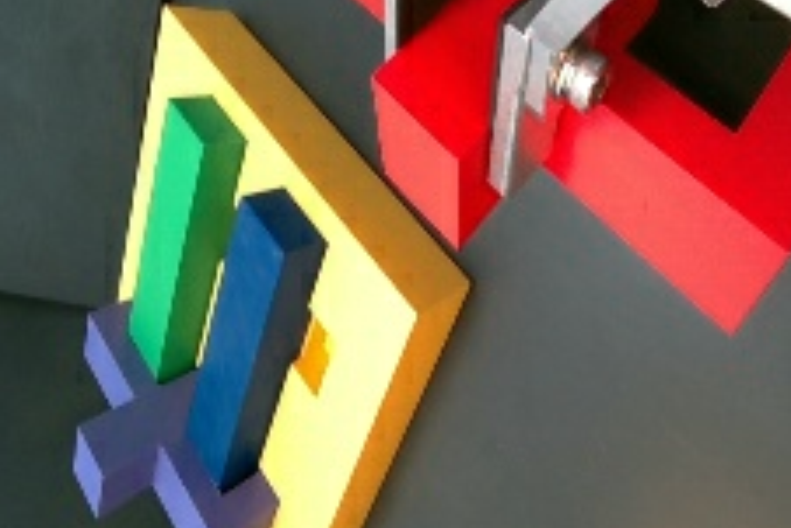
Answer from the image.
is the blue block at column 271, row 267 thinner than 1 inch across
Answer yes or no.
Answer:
no
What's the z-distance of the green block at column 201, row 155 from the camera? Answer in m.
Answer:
0.295 meters
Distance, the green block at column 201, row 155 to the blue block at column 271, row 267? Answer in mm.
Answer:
67 millimeters
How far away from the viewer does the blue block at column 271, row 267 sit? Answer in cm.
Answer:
27.2 centimeters
